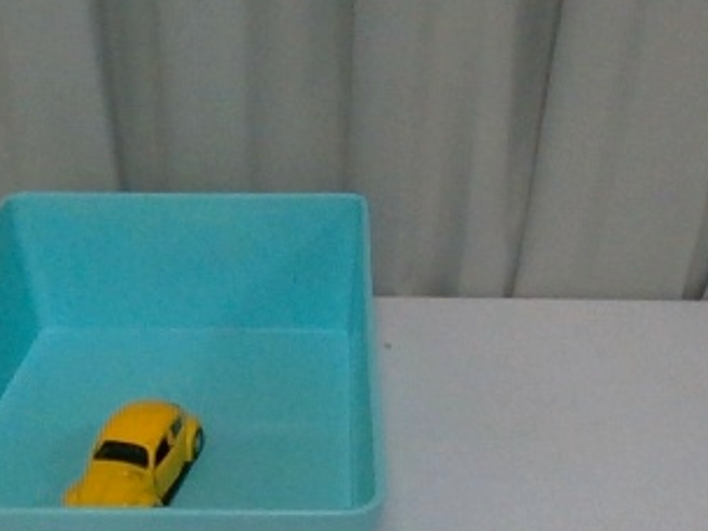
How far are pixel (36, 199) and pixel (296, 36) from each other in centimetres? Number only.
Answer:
19.6
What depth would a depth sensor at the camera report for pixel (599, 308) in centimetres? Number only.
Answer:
69.0
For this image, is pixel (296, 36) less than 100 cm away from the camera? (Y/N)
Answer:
Y
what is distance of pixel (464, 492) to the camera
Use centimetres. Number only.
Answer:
50.5
